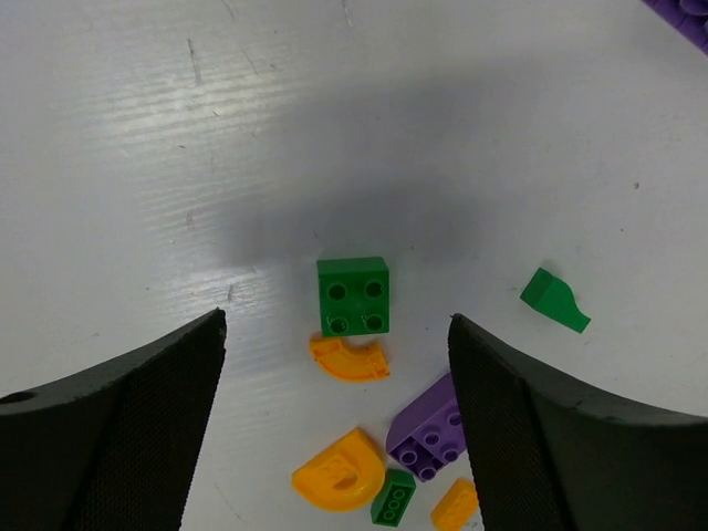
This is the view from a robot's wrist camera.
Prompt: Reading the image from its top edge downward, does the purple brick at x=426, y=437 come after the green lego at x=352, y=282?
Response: Yes.

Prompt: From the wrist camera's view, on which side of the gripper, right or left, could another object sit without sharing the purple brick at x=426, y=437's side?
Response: Left.

